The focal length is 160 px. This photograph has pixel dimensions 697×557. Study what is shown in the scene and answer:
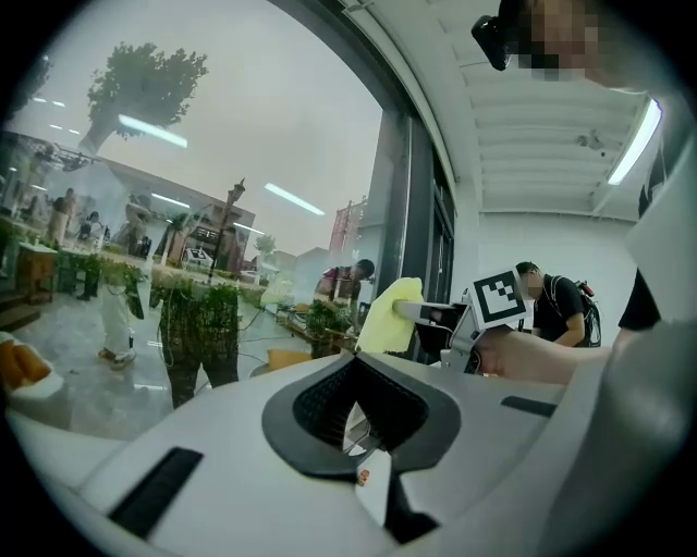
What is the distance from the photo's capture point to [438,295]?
1284 mm

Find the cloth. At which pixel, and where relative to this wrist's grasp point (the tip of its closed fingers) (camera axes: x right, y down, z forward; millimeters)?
(387, 317), offset (51, 18, 155)

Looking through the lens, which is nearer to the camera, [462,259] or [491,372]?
[491,372]

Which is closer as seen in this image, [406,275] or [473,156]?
[406,275]

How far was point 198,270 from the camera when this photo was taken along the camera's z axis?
11.31 inches

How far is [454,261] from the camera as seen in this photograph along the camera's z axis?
1.415 m

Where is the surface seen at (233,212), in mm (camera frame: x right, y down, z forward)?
(-283, -149, 332)

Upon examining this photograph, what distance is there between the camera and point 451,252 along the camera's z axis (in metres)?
1.424

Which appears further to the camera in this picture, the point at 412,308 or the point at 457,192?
the point at 457,192

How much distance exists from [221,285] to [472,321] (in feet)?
1.550

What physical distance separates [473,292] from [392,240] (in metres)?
0.621

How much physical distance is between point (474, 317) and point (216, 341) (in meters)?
0.492

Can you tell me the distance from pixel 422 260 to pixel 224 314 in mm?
745

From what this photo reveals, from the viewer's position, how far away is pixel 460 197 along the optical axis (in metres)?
1.457

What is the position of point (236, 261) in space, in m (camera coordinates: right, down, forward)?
(-0.275, -0.031, 0.347)

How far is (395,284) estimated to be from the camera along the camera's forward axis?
0.903ft

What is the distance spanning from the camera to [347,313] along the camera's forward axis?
591 millimetres

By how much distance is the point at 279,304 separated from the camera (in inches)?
16.67
